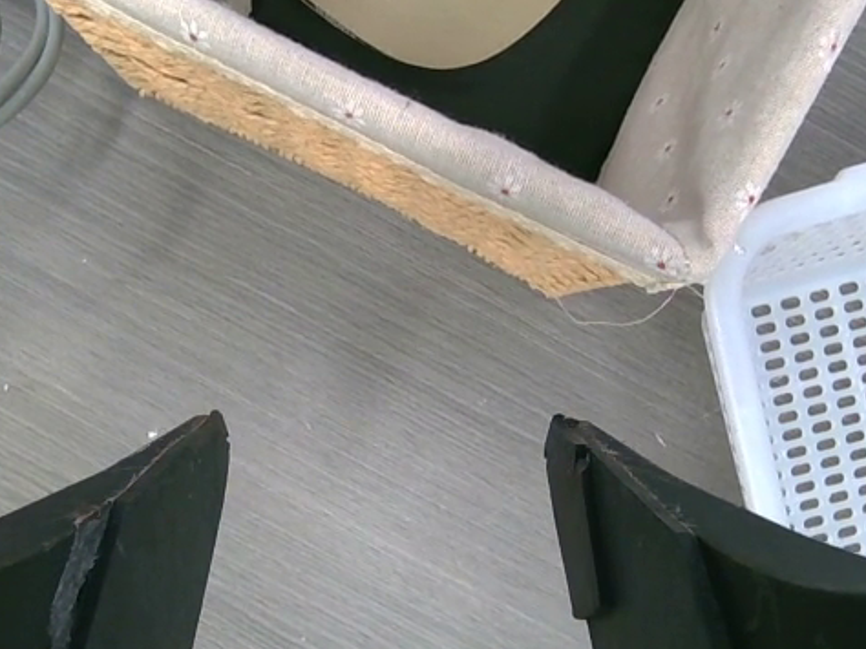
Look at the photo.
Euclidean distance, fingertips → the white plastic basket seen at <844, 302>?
About 322 mm.
